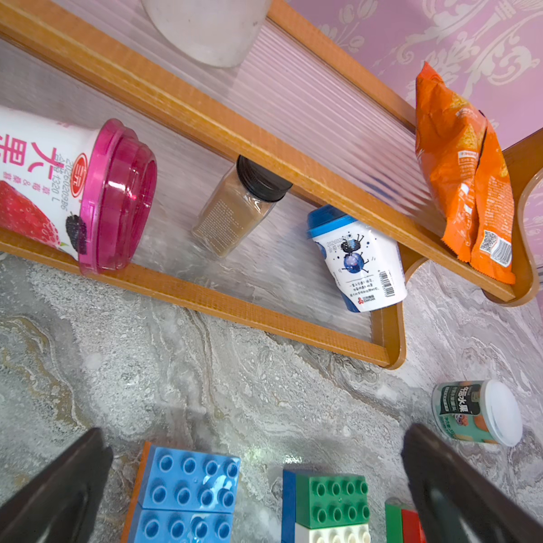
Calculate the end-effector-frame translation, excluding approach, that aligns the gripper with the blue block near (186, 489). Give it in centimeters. 4.7 centimetres left and 12.3 centimetres down
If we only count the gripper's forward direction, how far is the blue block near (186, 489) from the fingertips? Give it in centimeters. 5.4 centimetres
